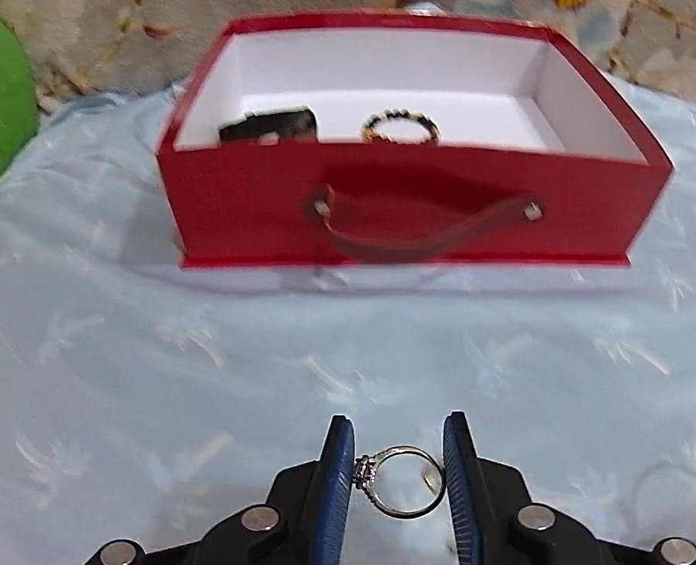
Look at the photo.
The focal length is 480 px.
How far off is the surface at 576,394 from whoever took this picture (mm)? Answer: Approximately 234 millimeters.
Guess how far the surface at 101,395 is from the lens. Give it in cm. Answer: That's 23.2 centimeters.
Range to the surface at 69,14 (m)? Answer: I'd say 0.408 meters.
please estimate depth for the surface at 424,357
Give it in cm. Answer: Approximately 25.4 centimeters.
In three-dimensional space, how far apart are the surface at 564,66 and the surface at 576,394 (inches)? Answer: approx 12.8 inches
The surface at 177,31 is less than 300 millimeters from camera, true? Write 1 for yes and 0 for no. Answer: 0
